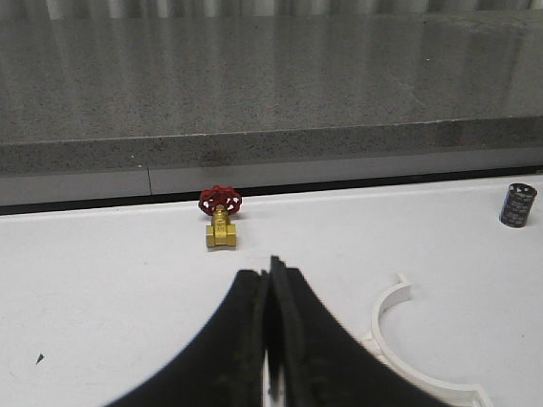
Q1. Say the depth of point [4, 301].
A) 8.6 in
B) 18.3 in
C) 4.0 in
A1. B)

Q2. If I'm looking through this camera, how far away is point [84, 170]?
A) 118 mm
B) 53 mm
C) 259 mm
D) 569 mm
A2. D)

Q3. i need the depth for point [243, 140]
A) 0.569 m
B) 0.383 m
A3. A)

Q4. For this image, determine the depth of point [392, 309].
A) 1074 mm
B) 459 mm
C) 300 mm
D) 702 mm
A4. B)

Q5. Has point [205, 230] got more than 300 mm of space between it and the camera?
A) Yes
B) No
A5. A)

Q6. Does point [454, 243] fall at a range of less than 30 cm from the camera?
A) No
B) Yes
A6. A)

